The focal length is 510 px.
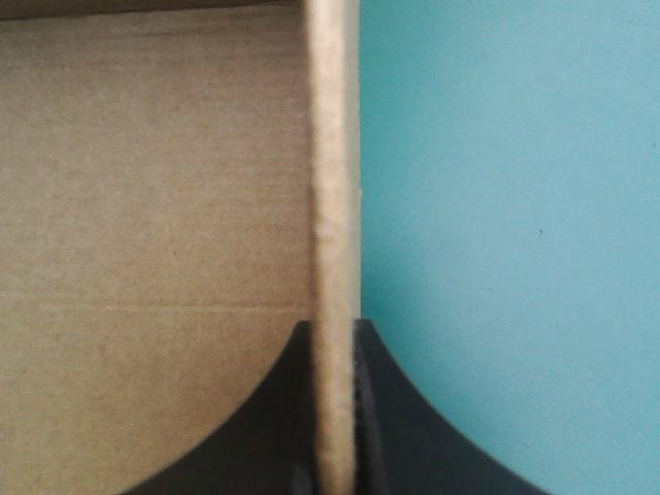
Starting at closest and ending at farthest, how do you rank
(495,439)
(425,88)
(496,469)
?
(496,469) < (495,439) < (425,88)

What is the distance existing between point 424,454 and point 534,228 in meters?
0.268

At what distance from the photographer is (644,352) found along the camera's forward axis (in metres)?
0.280

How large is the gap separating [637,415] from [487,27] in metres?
0.257

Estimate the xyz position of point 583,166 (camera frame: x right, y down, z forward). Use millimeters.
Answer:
(156, -35, 315)

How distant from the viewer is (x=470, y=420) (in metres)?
0.286

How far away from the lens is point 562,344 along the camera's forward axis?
0.947 feet

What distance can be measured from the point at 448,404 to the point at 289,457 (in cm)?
24.6

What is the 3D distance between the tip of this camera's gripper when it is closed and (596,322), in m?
0.224

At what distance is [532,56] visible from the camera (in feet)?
1.123

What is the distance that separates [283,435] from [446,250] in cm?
25.7

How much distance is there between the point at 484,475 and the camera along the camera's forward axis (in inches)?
2.51

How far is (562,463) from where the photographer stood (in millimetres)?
271

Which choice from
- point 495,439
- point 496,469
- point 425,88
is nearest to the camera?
point 496,469

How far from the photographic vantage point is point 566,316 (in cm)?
29.3

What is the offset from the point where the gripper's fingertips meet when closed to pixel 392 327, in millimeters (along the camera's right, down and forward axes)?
(37, 31, 188)

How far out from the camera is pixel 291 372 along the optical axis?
0.304 feet

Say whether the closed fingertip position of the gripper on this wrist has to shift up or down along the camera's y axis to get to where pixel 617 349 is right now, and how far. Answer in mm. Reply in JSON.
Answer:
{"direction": "down", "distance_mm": 37}

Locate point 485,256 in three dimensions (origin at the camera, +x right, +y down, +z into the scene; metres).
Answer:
(0.095, 0.020, 0.312)

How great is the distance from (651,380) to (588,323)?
0.041m

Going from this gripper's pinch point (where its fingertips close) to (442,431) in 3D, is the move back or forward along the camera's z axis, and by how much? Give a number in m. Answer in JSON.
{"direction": "back", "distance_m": 0.046}

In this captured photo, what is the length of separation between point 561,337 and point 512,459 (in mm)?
72

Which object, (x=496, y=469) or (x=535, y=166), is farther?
(x=535, y=166)

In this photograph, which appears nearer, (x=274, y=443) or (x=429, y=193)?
(x=274, y=443)

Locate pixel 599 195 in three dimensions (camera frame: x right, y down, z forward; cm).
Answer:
(16.2, -1.7, 30.8)

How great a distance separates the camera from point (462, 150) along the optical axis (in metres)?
0.335
